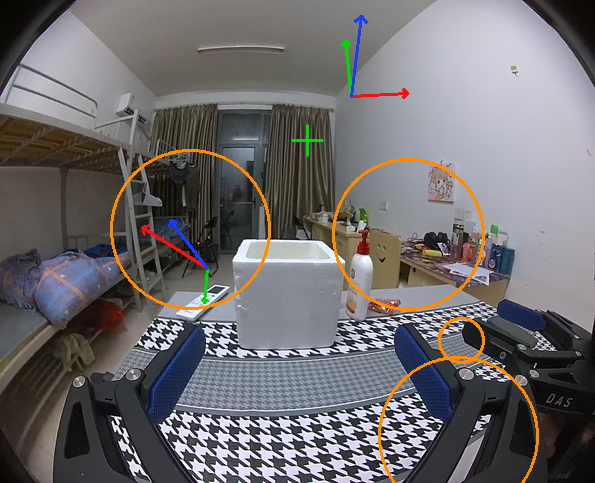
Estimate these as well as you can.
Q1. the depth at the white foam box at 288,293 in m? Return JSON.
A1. {"estimate_m": 0.35}

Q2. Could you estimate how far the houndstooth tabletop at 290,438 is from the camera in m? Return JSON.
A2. {"estimate_m": 0.20}

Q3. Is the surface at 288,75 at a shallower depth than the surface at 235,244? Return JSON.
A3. {"estimate": true}

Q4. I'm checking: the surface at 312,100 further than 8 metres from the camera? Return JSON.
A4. {"estimate": false}

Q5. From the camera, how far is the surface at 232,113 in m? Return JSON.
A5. {"estimate_m": 3.43}

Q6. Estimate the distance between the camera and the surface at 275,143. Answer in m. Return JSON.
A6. {"estimate_m": 3.55}

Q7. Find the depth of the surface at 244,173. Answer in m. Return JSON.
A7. {"estimate_m": 3.76}

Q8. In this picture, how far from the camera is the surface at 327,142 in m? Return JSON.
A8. {"estimate_m": 3.70}

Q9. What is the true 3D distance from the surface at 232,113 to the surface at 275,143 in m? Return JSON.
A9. {"estimate_m": 1.04}

